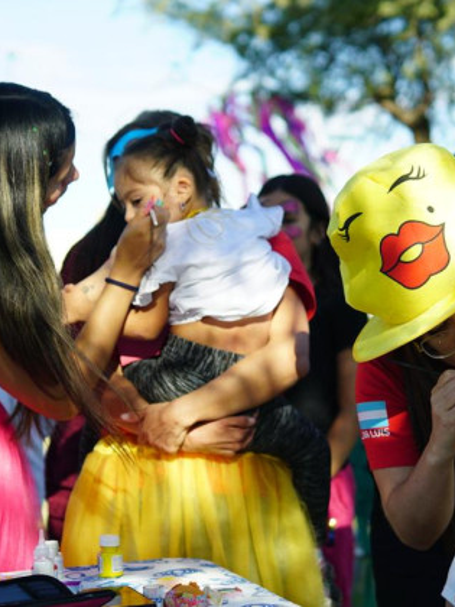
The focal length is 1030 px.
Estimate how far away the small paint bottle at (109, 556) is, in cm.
195.9
